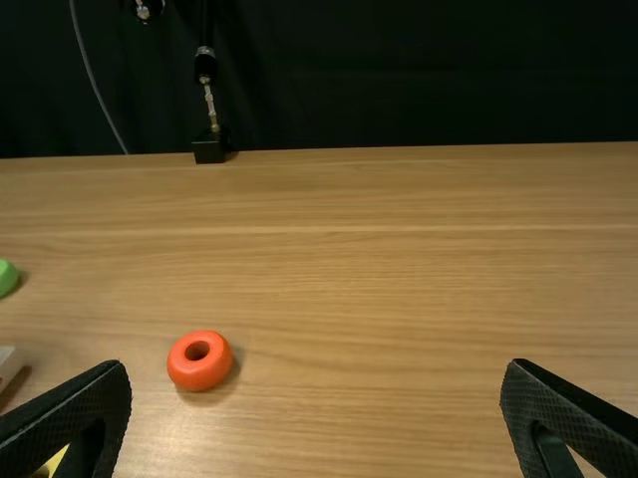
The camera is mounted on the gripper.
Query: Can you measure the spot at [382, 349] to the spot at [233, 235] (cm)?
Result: 21.2 centimeters
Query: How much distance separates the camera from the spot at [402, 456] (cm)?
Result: 21.9 centimeters
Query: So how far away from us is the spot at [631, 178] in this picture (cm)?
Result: 47.4 centimeters
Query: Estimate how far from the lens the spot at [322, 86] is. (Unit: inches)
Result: 26.6 inches
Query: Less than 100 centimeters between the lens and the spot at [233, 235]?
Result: yes
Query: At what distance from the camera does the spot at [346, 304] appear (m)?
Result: 0.323 meters
